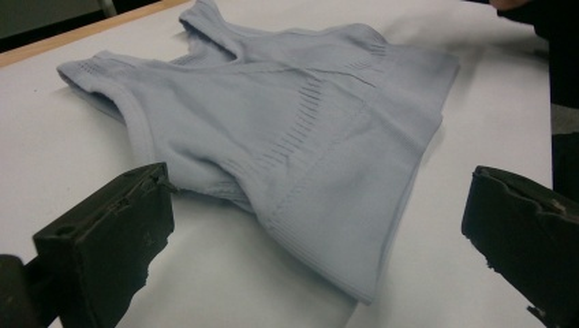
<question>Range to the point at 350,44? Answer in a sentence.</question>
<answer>The point at 350,44 has a depth from the camera of 34.0 centimeters.</answer>
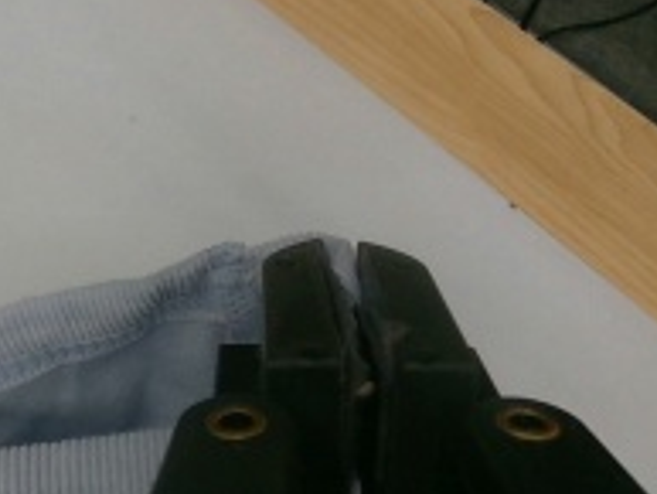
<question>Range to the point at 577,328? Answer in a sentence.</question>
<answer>The point at 577,328 has a depth from the camera of 25.7 centimeters.</answer>
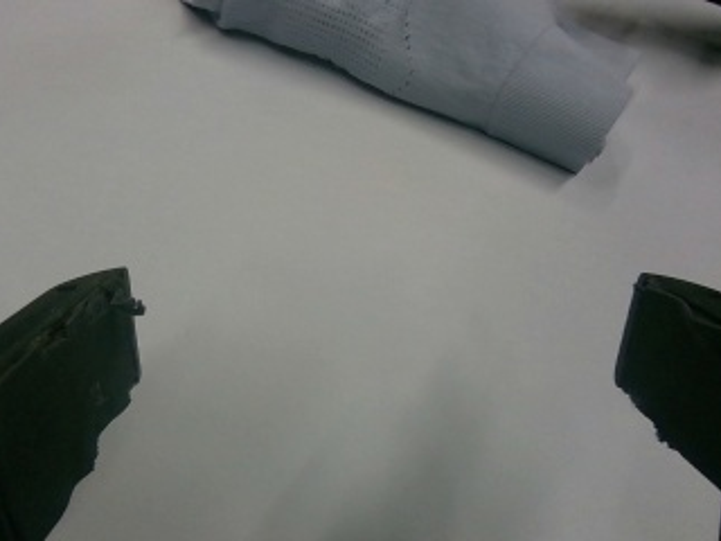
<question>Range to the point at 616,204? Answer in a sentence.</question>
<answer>The point at 616,204 has a depth from the camera of 25.6 centimeters.</answer>
